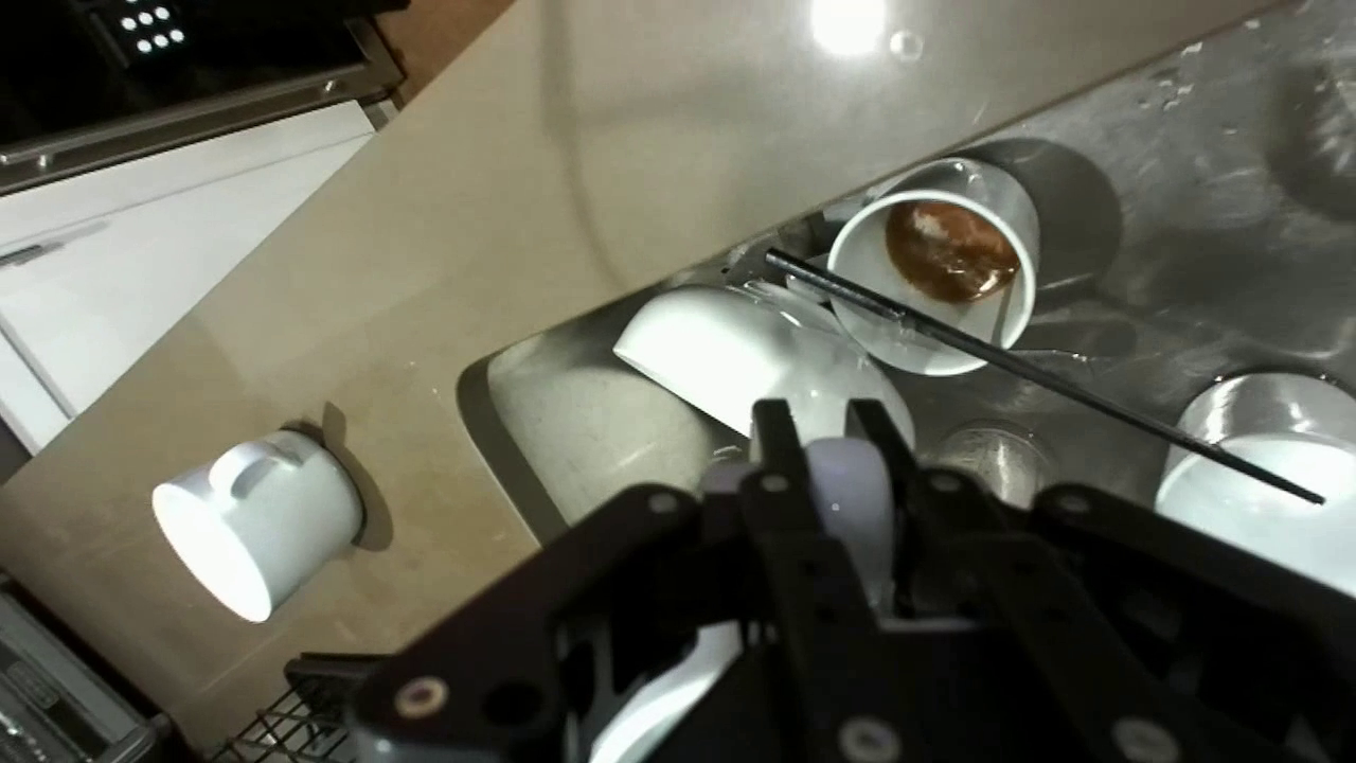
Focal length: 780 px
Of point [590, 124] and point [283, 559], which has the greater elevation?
point [283, 559]
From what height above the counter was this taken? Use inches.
7.8 in
